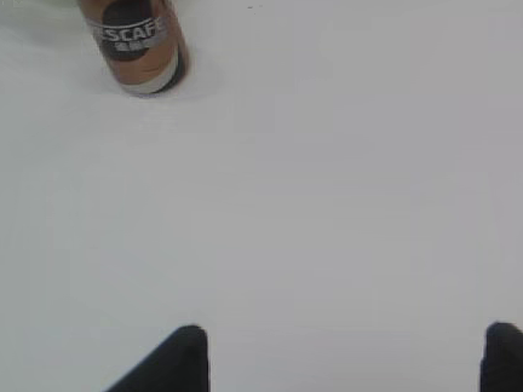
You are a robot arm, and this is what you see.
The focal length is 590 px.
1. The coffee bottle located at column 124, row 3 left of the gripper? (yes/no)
Yes.
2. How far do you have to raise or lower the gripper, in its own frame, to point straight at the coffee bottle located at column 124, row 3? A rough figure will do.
Move 6 centimeters up.
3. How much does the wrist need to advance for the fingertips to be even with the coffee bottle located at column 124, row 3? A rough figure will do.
Looks like 28 centimeters.
